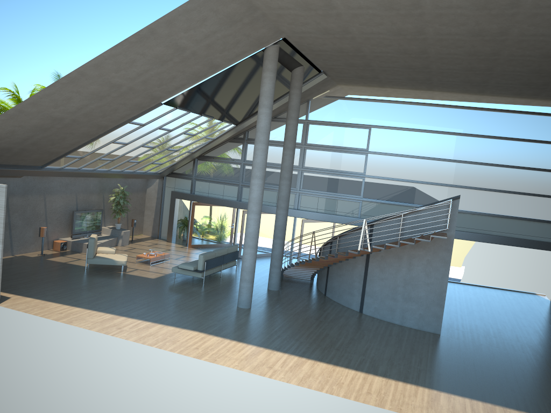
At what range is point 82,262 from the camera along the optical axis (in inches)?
620

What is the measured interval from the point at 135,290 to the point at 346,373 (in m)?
6.66

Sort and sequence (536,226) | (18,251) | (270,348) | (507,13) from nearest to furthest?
(507,13) < (270,348) < (18,251) < (536,226)

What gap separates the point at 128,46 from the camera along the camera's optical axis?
32.1 ft

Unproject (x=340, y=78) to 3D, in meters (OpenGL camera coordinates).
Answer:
(2.26, 4.44, -16.50)

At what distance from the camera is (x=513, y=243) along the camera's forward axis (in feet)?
55.0

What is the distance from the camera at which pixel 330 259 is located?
13453 mm

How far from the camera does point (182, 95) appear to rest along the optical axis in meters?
13.3

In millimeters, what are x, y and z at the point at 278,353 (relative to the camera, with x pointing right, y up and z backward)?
(62, -3050, -9925)

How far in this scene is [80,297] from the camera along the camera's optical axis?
39.7 feet

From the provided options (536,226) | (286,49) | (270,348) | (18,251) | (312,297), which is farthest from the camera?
(536,226)

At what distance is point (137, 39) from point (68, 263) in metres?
8.71

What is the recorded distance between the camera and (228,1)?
949cm

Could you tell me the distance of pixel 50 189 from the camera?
55.2 ft

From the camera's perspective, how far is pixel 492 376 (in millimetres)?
9955

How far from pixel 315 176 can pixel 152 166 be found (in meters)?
6.66

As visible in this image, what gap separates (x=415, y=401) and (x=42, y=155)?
11.9 meters

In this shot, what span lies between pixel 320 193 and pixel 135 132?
7296 millimetres

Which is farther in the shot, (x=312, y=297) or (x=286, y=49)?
(x=312, y=297)

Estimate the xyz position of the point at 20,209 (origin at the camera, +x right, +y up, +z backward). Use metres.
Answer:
(-8.40, -0.12, -15.70)

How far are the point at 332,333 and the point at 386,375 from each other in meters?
2.25

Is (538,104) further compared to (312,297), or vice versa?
(538,104)

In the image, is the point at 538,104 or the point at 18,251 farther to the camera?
the point at 538,104
